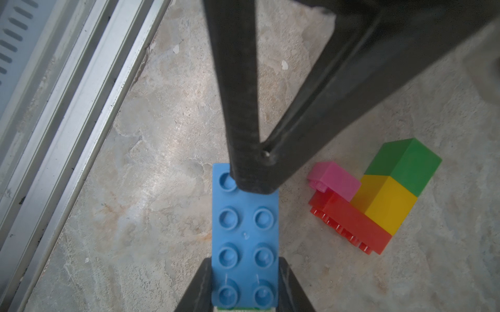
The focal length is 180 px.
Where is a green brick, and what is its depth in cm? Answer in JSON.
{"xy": [405, 160], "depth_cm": 15.0}
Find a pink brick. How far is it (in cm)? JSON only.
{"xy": [327, 176], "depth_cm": 15.5}
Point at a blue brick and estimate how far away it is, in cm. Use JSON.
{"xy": [243, 211], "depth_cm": 8.7}
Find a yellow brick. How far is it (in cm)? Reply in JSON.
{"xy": [382, 198], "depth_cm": 14.9}
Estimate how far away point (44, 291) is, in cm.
17.3
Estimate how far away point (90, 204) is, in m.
0.177
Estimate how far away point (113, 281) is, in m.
0.176
